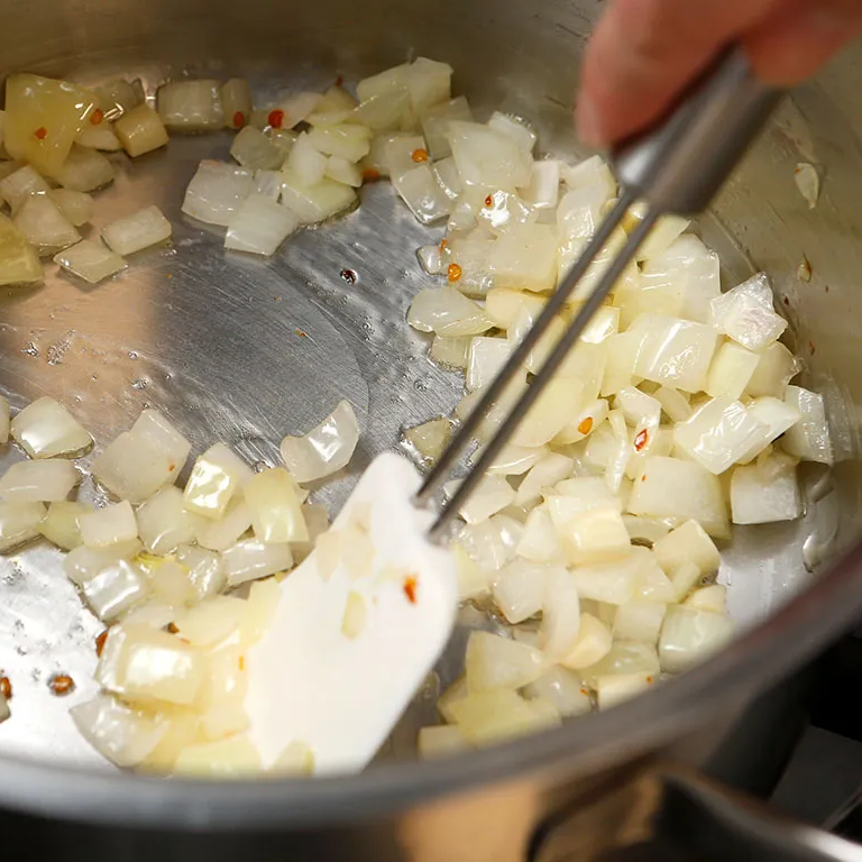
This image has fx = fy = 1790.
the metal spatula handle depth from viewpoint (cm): 27.9
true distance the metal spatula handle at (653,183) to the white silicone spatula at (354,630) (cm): 10.8
